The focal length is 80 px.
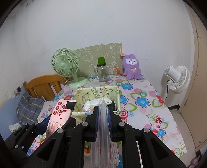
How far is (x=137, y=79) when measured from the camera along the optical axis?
22.48 inches

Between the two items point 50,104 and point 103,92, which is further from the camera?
point 50,104

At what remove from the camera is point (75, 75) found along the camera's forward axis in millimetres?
628

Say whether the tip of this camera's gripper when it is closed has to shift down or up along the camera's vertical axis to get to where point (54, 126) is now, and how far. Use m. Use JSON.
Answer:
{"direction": "down", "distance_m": 0.026}

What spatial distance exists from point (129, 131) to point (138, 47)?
0.712 meters

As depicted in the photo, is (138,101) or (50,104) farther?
(50,104)

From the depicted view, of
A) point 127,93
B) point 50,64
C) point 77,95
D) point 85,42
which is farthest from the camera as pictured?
point 50,64

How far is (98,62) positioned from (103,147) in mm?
545

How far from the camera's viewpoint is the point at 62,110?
0.404ft

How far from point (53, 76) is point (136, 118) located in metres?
0.848

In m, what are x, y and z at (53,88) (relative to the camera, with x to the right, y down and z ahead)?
(-0.610, 0.005, 0.855)

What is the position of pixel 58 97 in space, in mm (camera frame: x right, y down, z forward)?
(-328, 68, 525)

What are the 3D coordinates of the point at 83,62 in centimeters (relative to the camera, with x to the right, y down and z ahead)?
(-17.7, -24.2, 68.8)

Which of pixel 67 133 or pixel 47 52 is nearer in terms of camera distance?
pixel 67 133

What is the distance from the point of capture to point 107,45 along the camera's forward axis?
59.9 centimetres

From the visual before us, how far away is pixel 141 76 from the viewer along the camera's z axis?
60.8 centimetres

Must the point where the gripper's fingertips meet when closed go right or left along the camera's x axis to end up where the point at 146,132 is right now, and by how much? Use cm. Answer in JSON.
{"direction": "right", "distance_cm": 4.2}

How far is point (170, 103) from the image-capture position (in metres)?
0.886

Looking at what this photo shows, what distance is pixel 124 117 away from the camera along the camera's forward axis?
0.312 metres

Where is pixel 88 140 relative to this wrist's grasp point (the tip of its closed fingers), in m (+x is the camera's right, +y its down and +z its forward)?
(-0.015, 0.014, -0.064)

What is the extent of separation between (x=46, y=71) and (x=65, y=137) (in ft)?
3.109

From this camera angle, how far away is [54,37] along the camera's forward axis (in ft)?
1.792

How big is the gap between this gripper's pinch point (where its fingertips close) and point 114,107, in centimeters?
18.6

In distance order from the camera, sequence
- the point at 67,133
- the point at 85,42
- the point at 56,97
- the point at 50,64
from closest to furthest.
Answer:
the point at 67,133, the point at 56,97, the point at 85,42, the point at 50,64

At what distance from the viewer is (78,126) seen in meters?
0.073

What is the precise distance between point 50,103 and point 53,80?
39.8 centimetres

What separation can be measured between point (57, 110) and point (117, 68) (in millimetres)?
554
